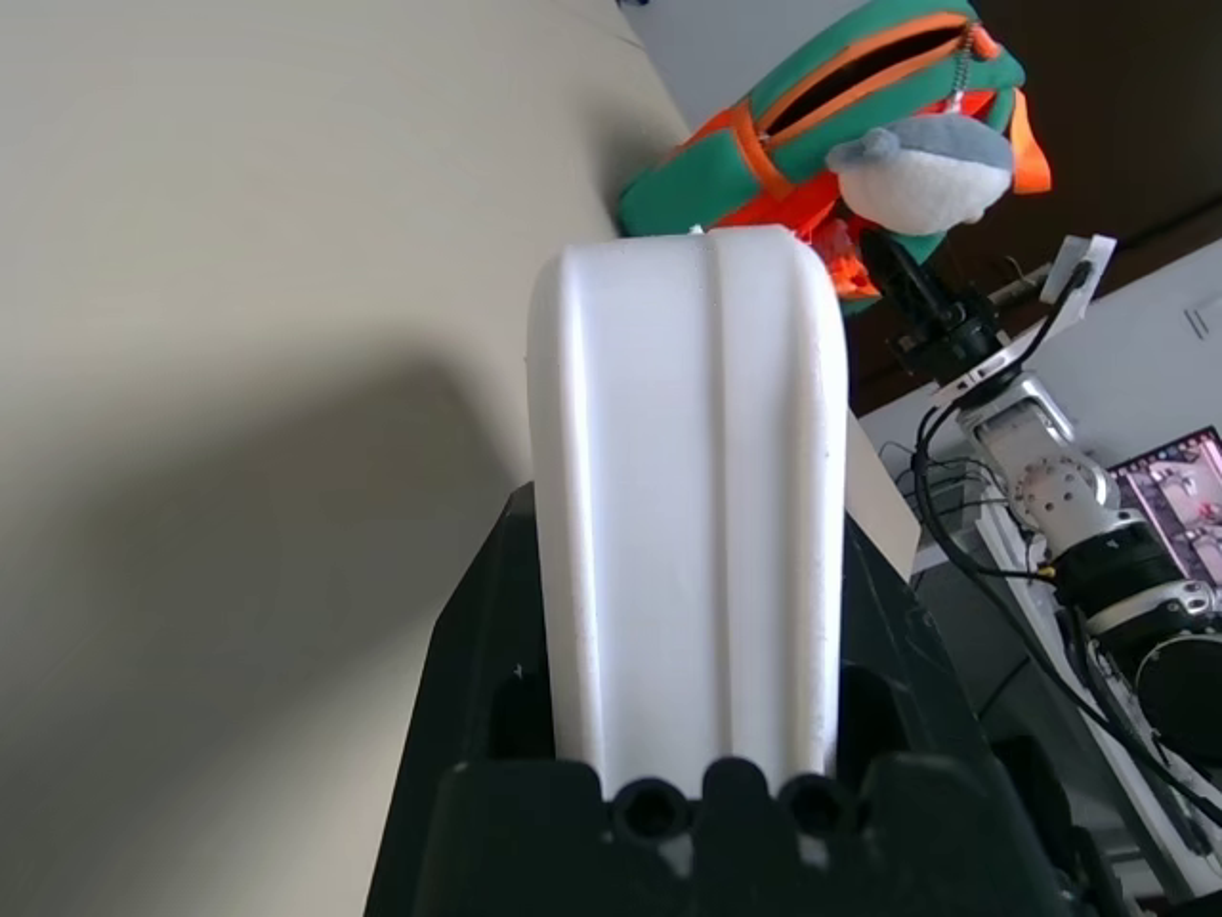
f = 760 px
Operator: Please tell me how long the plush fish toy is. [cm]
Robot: 9.5cm
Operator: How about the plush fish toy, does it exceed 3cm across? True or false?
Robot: true
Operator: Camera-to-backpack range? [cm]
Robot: 45.7cm
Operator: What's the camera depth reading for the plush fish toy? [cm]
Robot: 40.8cm
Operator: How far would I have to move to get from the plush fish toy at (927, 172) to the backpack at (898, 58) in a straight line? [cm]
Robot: 10.1cm
